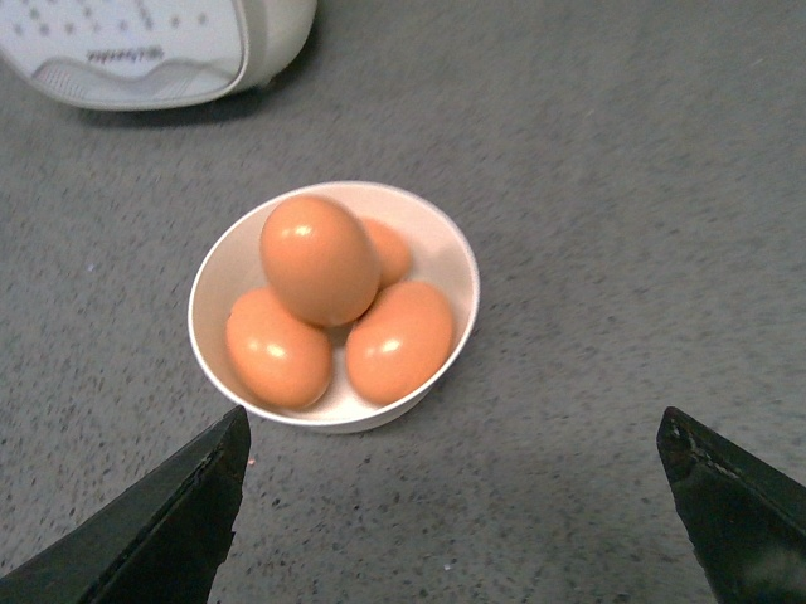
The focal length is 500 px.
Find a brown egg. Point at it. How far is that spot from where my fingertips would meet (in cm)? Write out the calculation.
Where the fingertips would meet: pixel (443, 421), depth ≈ 10.0 cm
Brown egg: pixel (398, 345), depth ≈ 19.2 cm
Forward = object depth − fingertip depth = 19.2 − 10.0 = 9.2 cm
Right of the fingertips ≈ -1.0 cm
Down from the fingertips ≈ -0.8 cm
Straight-line distance = √(forward² + right² + down²) = √(9.2² + (-1.0)² + (-0.8)²) = 9.3 cm
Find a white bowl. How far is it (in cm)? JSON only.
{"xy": [231, 271], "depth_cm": 22.4}
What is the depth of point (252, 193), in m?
0.305
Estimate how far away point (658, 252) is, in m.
0.266
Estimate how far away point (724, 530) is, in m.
0.083
